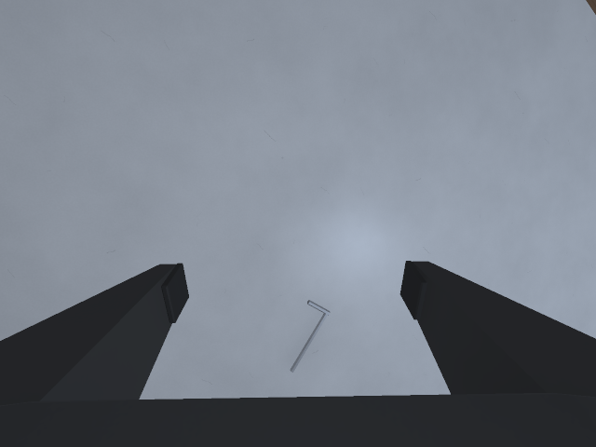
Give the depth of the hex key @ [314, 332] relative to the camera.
209 millimetres from the camera.

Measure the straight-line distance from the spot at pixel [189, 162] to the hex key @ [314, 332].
They're about 146 millimetres apart.

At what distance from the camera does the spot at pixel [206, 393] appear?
Close to 194 millimetres.

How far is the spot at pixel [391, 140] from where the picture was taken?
213 millimetres or so.

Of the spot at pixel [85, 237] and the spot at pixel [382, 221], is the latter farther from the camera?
yep

